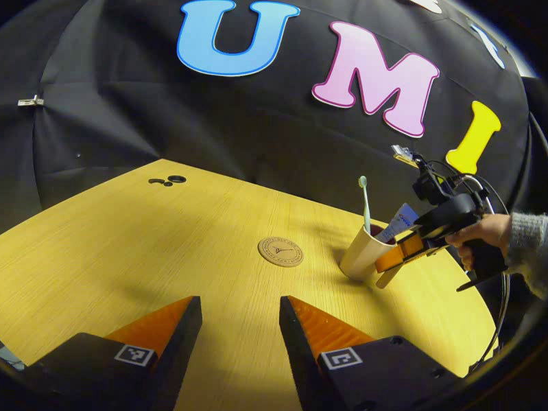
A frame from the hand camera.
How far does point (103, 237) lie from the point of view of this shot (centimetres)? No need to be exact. 28
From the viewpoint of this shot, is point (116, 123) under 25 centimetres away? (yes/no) No.
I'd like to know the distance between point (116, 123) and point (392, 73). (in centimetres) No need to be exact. 84
